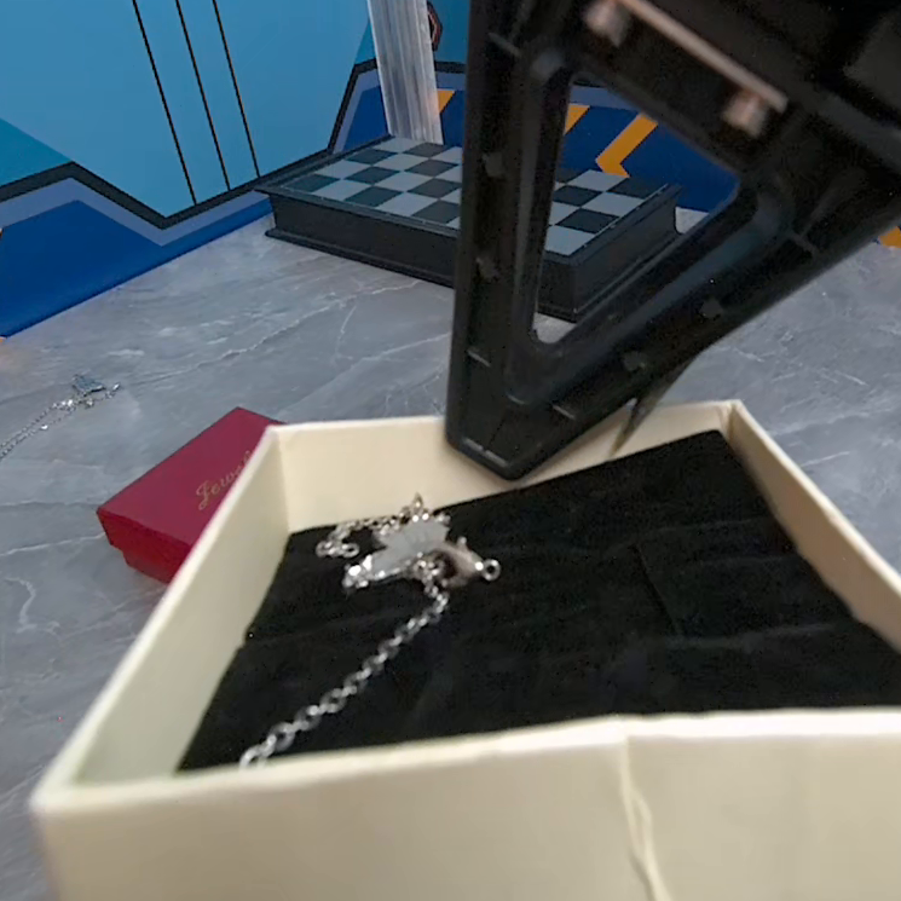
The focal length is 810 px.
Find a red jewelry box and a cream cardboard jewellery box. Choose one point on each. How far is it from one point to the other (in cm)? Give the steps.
Red jewelry box: pixel (156, 517), depth ~ 35.1 cm
Cream cardboard jewellery box: pixel (624, 874), depth ~ 6.4 cm
Difference across the image ~ 18.0 cm
Depth difference = 35.1 - 6.4 = 28.7 cm
Total distance = sqrt(difference across the image**2 + depth difference**2) = sqrt(18.0**2 + 28.7**2) = 33.9 cm
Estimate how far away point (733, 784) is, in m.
0.063
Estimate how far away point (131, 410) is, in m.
0.489
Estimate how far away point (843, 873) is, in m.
0.065
